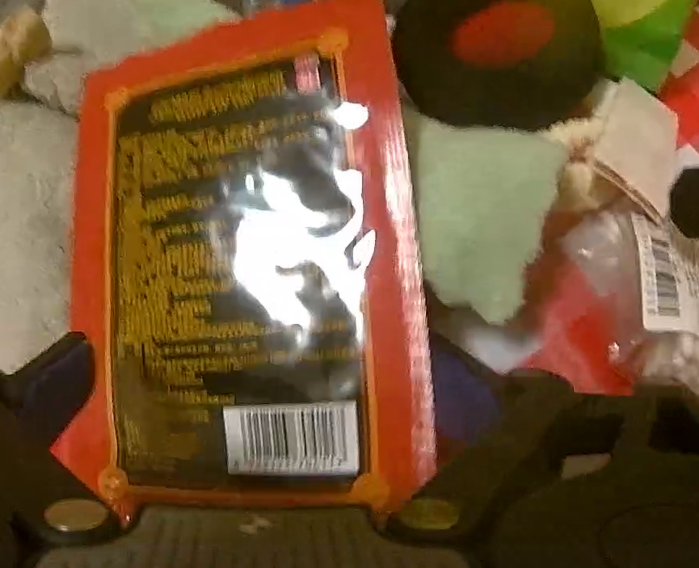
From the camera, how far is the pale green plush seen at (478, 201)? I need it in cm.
16
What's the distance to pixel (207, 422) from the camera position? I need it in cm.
16
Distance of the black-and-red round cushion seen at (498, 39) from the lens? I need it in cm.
20
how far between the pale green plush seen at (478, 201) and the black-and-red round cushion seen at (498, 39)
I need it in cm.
8
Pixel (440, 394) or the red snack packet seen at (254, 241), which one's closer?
pixel (440, 394)
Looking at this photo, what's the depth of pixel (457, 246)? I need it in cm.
16
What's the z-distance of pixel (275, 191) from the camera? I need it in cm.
16
